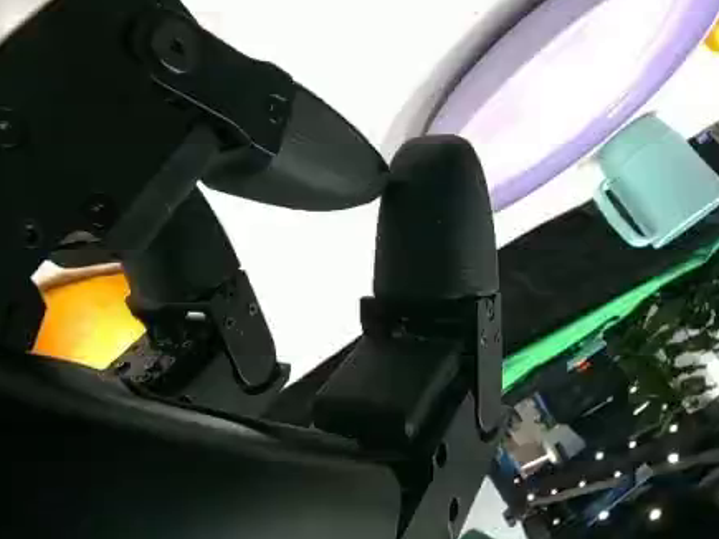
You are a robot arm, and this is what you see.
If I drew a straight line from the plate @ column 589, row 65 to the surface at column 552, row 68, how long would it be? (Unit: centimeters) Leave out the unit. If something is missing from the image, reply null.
3.6
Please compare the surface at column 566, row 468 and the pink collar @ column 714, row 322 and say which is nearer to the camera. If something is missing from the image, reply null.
null
